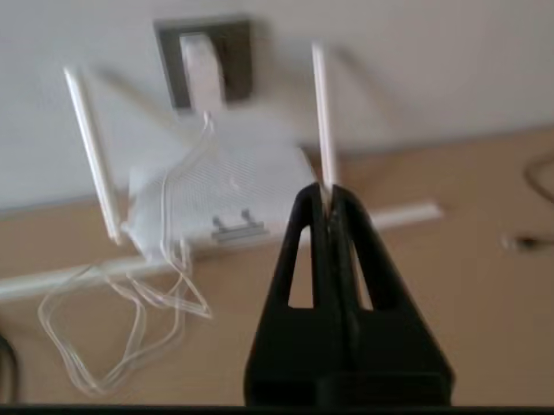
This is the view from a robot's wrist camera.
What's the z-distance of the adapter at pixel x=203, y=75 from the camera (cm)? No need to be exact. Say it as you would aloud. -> thirty-six centimetres
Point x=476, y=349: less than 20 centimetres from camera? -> no
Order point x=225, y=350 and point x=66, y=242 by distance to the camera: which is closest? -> point x=225, y=350
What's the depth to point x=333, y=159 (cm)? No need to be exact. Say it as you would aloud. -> forty-three centimetres
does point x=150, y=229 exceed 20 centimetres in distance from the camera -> yes
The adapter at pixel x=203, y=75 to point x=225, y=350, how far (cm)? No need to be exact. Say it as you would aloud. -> twenty-five centimetres
